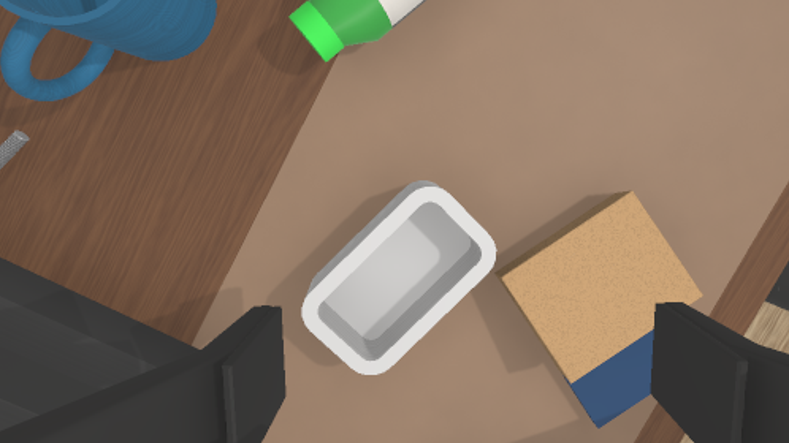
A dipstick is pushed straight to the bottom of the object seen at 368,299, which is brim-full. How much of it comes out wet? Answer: approx. 3 cm
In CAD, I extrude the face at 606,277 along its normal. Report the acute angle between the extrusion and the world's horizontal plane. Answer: approx. 78°
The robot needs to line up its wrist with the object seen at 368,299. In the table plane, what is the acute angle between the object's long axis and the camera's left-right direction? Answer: approx. 45°
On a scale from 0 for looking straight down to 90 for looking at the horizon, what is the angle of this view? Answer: approx. 10°
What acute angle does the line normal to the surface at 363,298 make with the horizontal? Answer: approx. 90°
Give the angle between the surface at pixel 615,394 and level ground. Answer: approx. 0°
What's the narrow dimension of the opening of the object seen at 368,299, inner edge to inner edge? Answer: approx. 5 cm
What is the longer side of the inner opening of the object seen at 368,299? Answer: approx. 9 cm
